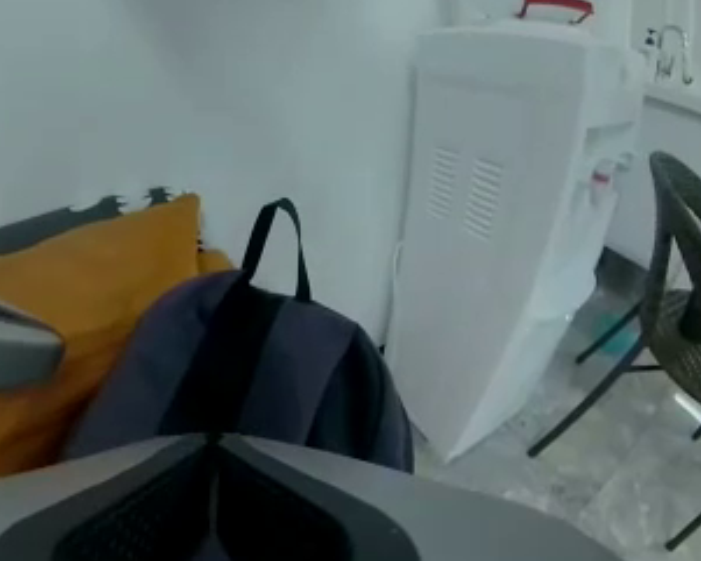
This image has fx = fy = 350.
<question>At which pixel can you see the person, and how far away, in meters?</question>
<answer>No person visible.</answer>
<question>Can the camera see the backpack right now?</question>
<answer>Yes.</answer>
